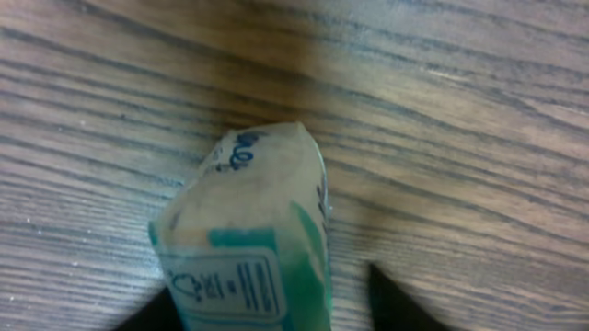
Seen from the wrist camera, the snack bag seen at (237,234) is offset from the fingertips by ten millimetres to the left.
